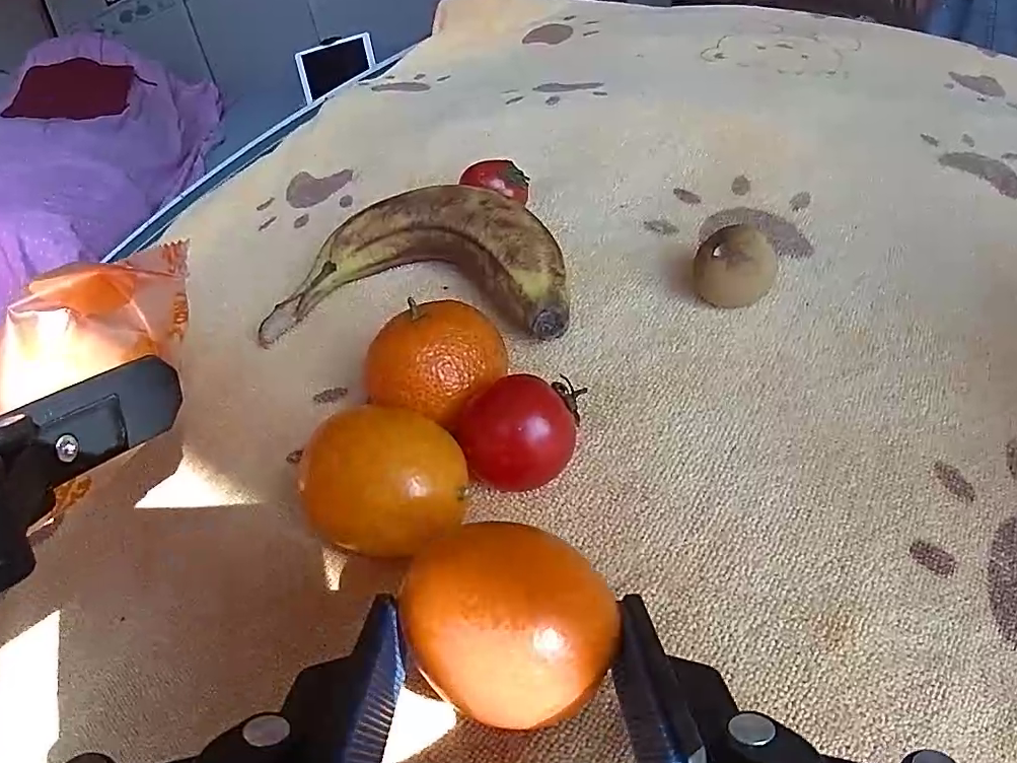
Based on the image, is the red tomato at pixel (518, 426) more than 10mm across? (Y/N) Y
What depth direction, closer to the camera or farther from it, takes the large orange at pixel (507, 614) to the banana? farther
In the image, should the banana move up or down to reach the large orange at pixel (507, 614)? down
